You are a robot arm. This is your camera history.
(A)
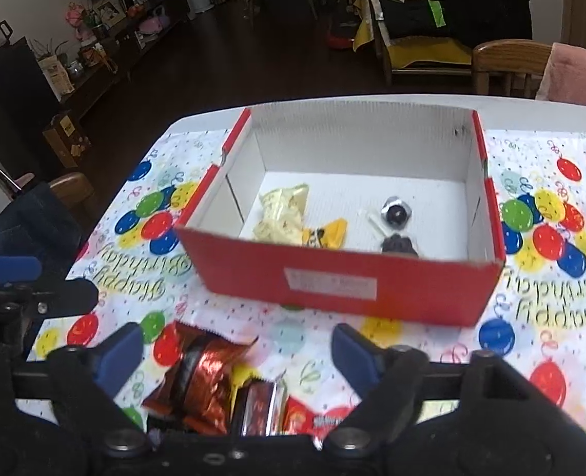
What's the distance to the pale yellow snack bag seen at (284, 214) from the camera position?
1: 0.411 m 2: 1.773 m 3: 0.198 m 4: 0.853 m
1
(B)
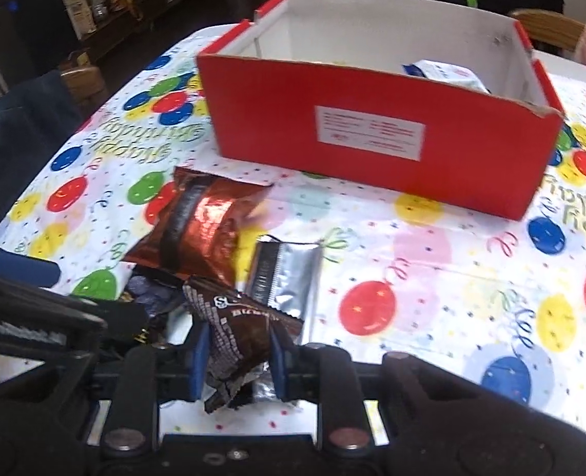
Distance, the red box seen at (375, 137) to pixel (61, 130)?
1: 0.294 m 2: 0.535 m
2
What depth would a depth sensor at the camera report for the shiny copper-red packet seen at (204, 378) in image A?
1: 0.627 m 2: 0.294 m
2
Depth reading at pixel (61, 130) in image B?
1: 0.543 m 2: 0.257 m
1
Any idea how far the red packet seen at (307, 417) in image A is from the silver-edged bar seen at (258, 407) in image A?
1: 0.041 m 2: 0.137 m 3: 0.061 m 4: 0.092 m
1
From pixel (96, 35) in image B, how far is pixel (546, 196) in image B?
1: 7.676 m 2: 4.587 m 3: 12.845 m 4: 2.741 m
4
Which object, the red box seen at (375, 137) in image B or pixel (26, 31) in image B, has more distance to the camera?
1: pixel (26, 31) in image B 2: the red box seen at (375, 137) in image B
1
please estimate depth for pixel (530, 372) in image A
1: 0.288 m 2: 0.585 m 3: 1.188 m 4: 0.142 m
1
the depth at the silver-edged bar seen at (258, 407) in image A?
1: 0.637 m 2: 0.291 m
2
